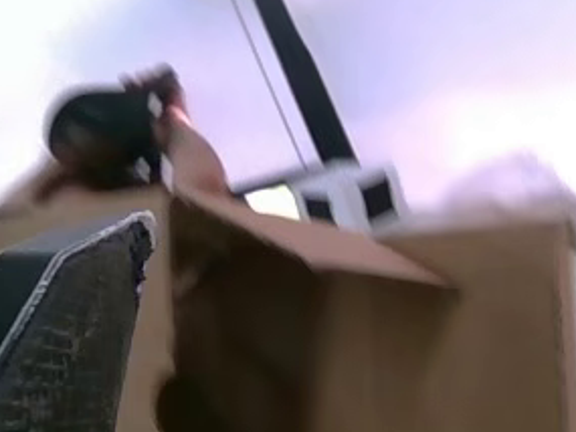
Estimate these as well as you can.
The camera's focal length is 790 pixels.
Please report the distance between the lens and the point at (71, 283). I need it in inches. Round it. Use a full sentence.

Measured from the camera, the point at (71, 283) is 3 in away.

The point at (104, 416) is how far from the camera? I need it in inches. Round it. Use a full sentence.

Along the camera's viewing axis, the point at (104, 416) is 3 in out.

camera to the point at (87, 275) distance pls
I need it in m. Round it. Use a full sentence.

The camera is separated from the point at (87, 275) by 0.09 m.

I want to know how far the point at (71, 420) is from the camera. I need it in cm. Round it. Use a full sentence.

From the lens, the point at (71, 420) is about 8 cm away.

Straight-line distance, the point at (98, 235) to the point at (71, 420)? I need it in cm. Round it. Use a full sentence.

The straight-line distance between the point at (98, 235) and the point at (71, 420) is 2 cm.

